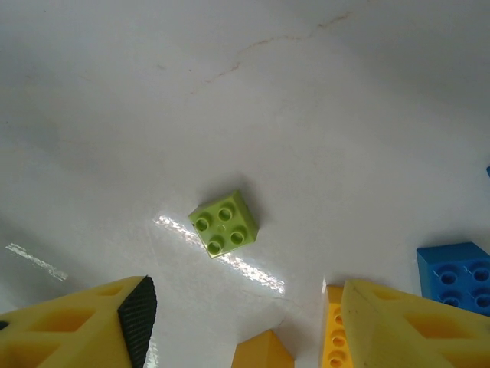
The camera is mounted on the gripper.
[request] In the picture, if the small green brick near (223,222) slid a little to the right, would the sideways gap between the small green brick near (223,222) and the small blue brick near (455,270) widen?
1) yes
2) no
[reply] 2
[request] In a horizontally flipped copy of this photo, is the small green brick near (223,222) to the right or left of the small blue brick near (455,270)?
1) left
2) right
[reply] 2
